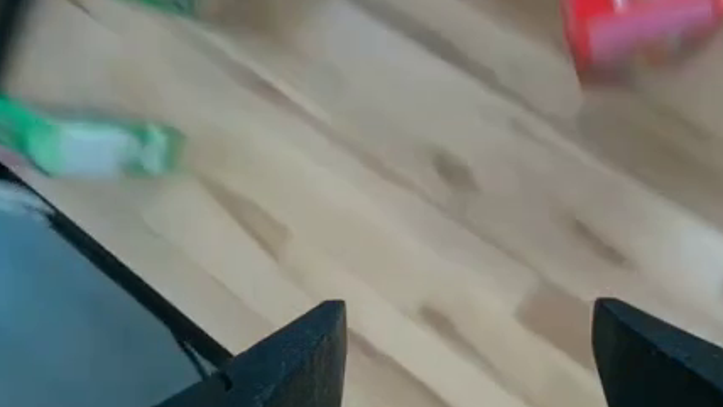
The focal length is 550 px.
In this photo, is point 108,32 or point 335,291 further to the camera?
point 108,32

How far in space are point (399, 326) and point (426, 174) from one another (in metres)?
0.125

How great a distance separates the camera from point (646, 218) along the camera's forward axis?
359 mm

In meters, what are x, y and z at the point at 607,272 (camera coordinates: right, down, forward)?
(0.175, 0.049, 0.371)

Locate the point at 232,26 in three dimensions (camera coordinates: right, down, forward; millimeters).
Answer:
(-107, -150, 486)

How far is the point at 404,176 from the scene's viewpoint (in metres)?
0.430

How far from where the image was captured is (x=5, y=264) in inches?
24.65

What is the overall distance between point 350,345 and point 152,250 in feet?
0.709

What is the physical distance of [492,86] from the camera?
39.7cm

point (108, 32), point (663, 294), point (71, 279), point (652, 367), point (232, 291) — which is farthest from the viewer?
point (71, 279)

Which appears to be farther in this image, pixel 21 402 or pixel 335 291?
pixel 21 402

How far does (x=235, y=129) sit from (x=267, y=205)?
2.83 inches

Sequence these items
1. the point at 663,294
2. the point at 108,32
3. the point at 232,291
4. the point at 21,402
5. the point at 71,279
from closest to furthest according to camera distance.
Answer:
1. the point at 663,294
2. the point at 232,291
3. the point at 108,32
4. the point at 71,279
5. the point at 21,402

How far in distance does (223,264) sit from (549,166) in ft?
0.977

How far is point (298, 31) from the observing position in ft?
1.511

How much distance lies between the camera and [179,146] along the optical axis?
518mm

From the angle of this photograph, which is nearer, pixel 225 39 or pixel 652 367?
pixel 652 367

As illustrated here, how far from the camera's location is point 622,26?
0.811 feet

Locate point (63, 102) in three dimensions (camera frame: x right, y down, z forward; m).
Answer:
(-0.288, -0.098, 0.573)

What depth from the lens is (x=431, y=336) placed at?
430mm

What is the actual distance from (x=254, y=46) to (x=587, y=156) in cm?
28.6

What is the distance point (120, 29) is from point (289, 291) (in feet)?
0.947

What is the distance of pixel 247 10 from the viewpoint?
1.571 feet
